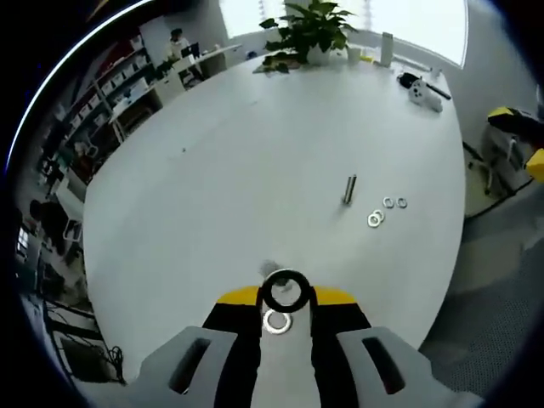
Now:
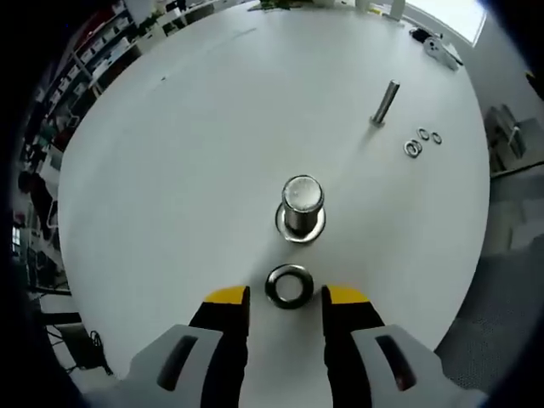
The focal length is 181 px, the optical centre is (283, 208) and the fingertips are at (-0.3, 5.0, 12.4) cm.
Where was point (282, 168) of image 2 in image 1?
[270, 244]
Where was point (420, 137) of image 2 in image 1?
[385, 206]
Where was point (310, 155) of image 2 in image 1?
[292, 235]
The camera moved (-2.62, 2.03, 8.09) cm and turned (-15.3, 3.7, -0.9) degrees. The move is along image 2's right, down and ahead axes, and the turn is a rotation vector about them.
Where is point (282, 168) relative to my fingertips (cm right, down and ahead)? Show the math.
Match in image 1: (270, 244)
Lens distortion: too large to triangulate
Depth ≈ 15.3 cm
Right of the camera = (x − centre x) × depth / focal length = (282 − 283) × 15.3 / 181 = -0.1 cm
Down from the camera = (y − centre y) × depth / focal length = (168 − 208) × 15.3 / 181 = -3.4 cm
From the fingertips = (right, down, depth) − fingertips = (-0.1, -3.4, 15.3) − (-0.3, 5.0, 12.4) = (0.2, -8.4, 2.9) cm
Between the fingers? no
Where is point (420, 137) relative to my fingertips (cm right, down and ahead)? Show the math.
Match in image 1: (385, 206)
Lens distortion: too large to triangulate
Depth ≈ 15.6 cm
Right of the camera ≈ 16.3 cm
Down from the camera ≈ -8.4 cm
From the fingertips = (right, down, depth) − fingertips = (16.3, -8.4, 15.6) − (-0.3, 5.0, 12.4) = (16.6, -13.4, 3.2) cm
Between the fingers? no
